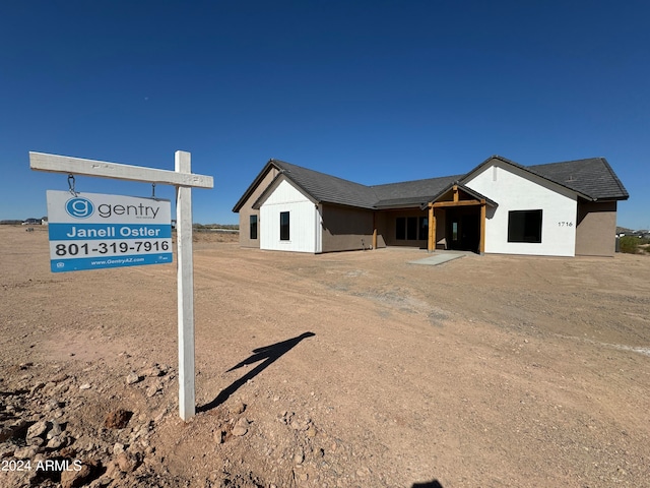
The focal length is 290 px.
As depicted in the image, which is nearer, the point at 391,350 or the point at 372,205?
the point at 391,350

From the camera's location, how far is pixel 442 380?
314 centimetres

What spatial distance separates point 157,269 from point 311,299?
7285mm

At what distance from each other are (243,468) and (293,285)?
20.5 ft

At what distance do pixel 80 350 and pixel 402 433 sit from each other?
403cm

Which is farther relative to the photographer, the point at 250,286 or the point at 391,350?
the point at 250,286

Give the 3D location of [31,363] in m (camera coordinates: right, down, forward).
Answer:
(-3.41, 1.39, 3.38)

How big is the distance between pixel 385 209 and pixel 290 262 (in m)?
10.8

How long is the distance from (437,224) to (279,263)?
11767mm

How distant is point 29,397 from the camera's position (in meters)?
2.75

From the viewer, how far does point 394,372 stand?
3.30 m

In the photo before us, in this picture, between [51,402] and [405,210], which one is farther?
[405,210]

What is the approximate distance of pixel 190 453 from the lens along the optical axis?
213 cm

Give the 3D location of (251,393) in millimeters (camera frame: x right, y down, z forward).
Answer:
(-728, 1482, 2875)

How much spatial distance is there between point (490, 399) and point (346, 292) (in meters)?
4.72

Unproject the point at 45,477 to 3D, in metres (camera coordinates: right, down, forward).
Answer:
(-1.83, 1.53, 1.91)

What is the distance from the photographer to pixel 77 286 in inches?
296

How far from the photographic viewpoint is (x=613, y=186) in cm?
1473

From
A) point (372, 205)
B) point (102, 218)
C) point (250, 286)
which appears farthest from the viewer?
point (372, 205)

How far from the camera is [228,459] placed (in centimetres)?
209

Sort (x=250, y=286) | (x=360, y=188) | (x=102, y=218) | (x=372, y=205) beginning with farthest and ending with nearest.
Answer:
(x=360, y=188), (x=372, y=205), (x=250, y=286), (x=102, y=218)

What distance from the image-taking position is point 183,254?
2537 mm

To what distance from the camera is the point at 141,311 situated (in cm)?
541
